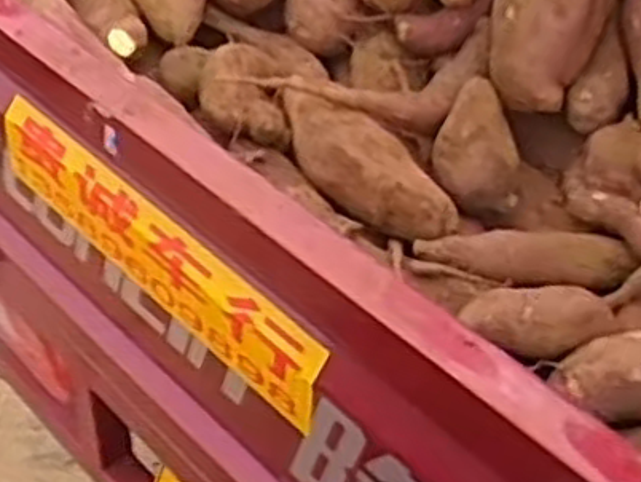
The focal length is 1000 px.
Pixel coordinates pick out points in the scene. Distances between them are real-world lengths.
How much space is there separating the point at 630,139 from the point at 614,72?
76 mm

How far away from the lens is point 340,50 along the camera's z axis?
1001 mm

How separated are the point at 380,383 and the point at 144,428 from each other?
1.230ft

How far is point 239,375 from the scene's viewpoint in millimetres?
745

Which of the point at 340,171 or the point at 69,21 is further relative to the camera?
the point at 69,21

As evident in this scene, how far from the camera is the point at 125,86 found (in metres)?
0.76

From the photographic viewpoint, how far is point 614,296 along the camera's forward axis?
0.74 metres

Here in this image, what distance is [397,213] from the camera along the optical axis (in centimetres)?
77.1

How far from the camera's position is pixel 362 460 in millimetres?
664

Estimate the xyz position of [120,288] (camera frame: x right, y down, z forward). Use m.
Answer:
(-0.171, 0.040, 0.863)

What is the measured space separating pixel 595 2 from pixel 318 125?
0.26 m

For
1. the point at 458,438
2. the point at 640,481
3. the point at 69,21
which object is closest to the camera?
the point at 640,481

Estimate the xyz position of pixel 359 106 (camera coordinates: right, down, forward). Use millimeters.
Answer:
(32, -111, 822)

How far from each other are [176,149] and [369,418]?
226 millimetres

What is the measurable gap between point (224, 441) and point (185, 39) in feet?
1.27

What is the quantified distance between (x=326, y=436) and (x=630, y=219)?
286 mm

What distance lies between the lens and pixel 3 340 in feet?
3.98

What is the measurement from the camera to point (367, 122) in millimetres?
810

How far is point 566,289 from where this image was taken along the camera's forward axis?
723 millimetres

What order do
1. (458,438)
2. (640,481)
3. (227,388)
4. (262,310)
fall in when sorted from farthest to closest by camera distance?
(227,388)
(262,310)
(458,438)
(640,481)

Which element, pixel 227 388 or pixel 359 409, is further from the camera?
pixel 227 388

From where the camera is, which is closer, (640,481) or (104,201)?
(640,481)

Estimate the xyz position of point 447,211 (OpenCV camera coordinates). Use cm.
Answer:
(9.8, -2.3, 77.0)
